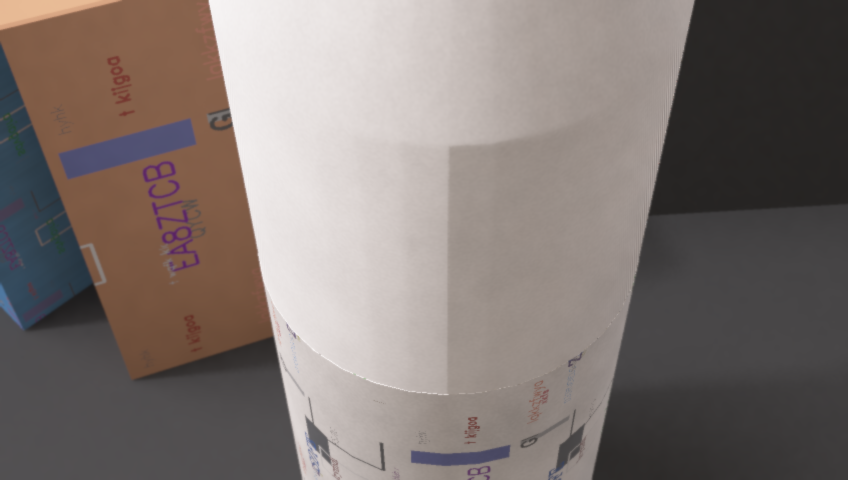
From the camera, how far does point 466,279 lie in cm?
22.1

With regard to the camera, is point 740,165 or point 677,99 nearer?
point 677,99

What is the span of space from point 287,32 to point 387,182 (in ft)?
0.097

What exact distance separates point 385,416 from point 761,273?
0.242 metres

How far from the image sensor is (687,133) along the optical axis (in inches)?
17.46

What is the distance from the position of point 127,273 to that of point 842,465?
249 millimetres

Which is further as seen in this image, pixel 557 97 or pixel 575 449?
pixel 575 449

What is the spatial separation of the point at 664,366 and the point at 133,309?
0.620ft

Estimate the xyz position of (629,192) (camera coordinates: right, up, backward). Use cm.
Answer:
(3.8, 0.9, -22.4)

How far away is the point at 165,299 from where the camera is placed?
40.8 cm

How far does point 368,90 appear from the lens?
0.190 metres

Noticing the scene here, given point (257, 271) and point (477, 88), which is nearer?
point (477, 88)

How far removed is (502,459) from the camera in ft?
0.917

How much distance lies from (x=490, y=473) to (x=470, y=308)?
2.75 inches

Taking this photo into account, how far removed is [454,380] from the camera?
0.249 metres

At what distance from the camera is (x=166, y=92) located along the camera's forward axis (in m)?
0.338

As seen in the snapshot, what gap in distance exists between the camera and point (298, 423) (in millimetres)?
307

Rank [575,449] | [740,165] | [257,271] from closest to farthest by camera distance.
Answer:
[575,449] < [257,271] < [740,165]

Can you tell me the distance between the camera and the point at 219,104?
13.74 inches

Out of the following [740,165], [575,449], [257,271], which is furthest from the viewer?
[740,165]

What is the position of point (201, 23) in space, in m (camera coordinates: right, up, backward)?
(-0.060, 0.058, -0.324)

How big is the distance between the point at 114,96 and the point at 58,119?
1.6cm

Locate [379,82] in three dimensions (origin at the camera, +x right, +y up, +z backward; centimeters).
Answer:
(-0.7, 2.5, -18.9)
